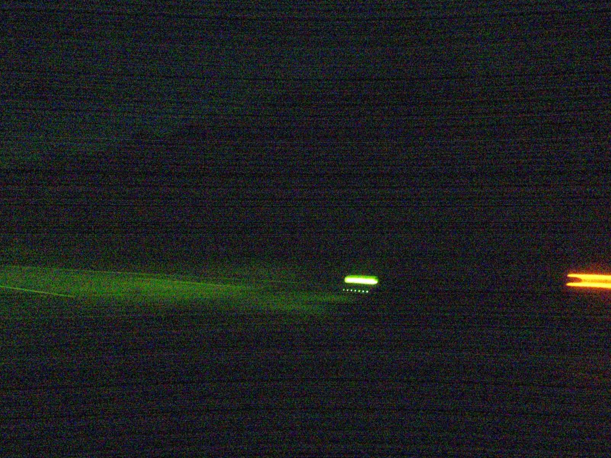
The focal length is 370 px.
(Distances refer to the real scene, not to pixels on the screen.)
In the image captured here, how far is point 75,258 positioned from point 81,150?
3464cm

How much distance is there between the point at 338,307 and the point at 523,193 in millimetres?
14286

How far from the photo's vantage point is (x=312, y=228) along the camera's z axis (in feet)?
70.1

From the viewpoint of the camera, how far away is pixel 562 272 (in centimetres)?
570

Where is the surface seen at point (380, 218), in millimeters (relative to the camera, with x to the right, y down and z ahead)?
(4215, -575, 20888)

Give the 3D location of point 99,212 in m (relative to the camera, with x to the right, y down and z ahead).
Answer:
(-20.58, -1.57, 38.73)

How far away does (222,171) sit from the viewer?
29.5 meters

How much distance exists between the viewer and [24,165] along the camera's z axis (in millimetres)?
57564

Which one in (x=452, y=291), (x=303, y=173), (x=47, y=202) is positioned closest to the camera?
(x=452, y=291)

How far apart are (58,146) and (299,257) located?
40026mm

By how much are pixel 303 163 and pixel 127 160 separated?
21.6 m

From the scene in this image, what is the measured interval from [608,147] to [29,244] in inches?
1733

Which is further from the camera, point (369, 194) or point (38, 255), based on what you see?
point (38, 255)

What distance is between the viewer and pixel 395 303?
7145 millimetres

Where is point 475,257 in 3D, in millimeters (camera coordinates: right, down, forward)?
(3569, 575, 7683)

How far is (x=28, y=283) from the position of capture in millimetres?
14158

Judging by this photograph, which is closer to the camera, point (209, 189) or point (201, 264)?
point (201, 264)

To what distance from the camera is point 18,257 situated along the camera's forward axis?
30.9 meters

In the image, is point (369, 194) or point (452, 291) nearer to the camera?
point (452, 291)

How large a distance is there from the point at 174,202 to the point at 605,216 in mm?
30173

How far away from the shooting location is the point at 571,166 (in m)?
18.3

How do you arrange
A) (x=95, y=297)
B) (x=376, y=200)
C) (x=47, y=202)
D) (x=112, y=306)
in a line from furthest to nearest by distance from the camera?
(x=47, y=202)
(x=376, y=200)
(x=95, y=297)
(x=112, y=306)

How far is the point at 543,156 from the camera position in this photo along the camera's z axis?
710 inches
